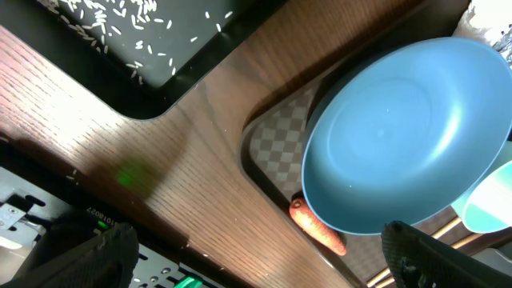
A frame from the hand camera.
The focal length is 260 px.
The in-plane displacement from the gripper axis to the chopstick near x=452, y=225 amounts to 11.3in right and 7.9in down.
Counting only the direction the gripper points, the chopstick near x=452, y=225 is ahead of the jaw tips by 8.6in.
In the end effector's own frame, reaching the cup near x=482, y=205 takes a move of 10.2in right, 4.7in down and 6.5in forward.
